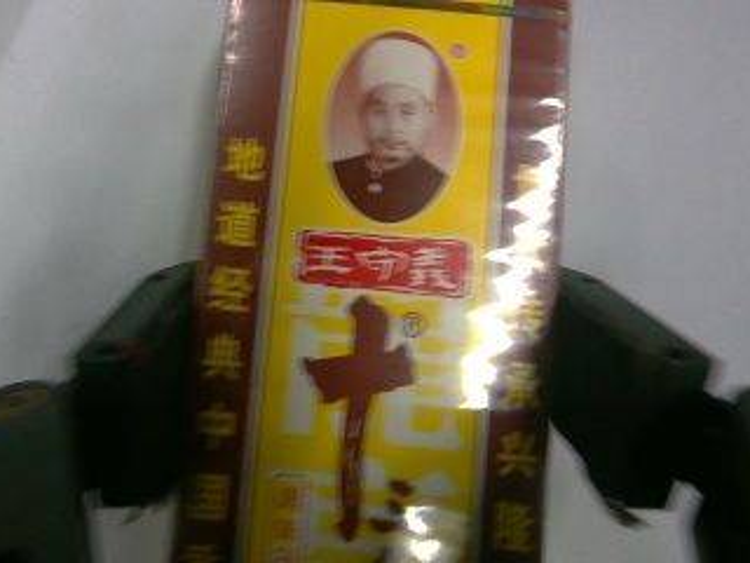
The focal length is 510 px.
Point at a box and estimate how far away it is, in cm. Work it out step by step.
Location: (378, 282)
Edge pixels: (202, 270), (553, 291)
Span in pixels = √((553 − 202)² + (291 − 270)²) = 352 px
True span ≈ 5.6 cm
Distance from the camera = focal length × true span / span in pixels = 510 × 5.6 / 352 = 8.1 cm
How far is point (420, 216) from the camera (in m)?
0.082
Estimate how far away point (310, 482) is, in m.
0.079
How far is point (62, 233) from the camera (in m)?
0.107
